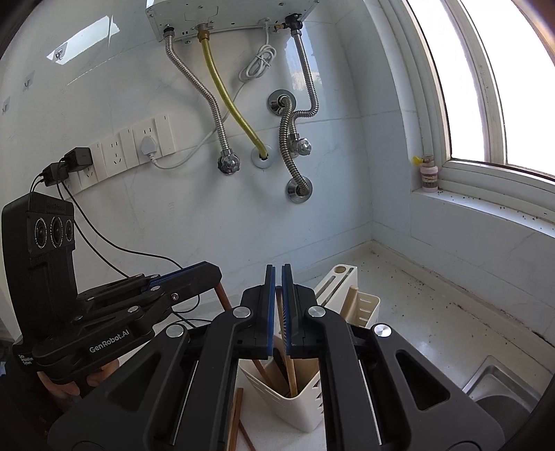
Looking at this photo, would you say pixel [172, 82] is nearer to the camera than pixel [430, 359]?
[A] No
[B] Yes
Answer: A
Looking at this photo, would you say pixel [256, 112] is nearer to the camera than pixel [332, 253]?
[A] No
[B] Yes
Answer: B
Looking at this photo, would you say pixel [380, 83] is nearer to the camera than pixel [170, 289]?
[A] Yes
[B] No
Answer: B
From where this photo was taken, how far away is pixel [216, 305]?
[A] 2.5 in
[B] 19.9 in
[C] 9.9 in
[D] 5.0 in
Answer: B
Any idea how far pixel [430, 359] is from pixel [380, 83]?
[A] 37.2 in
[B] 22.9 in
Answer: B
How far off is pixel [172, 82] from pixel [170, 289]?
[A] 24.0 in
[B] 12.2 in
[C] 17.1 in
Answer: C
